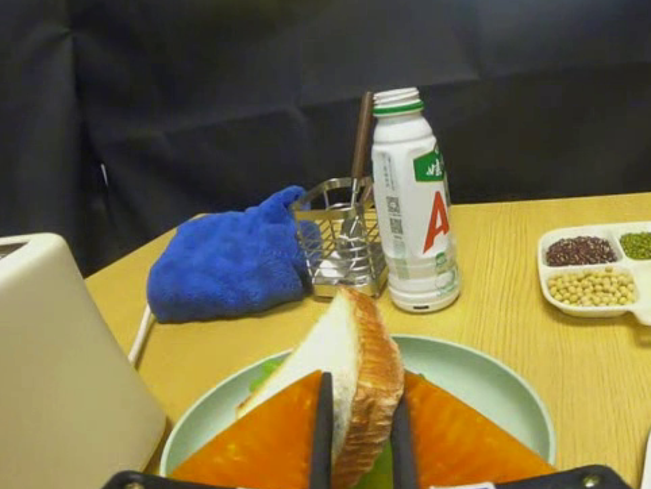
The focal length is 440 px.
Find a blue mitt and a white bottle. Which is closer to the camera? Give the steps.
Blue mitt: pixel (227, 260), depth ≈ 39.9 cm
White bottle: pixel (418, 201), depth ≈ 33.9 cm
Compare the depths: 33.9 < 39.9
Closer to the camera: white bottle
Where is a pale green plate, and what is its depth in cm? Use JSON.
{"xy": [496, 384], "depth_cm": 22.2}
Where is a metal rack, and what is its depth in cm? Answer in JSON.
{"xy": [336, 238], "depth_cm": 39.9}
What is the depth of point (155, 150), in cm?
84.7
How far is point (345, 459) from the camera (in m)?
0.11
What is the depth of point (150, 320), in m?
0.38
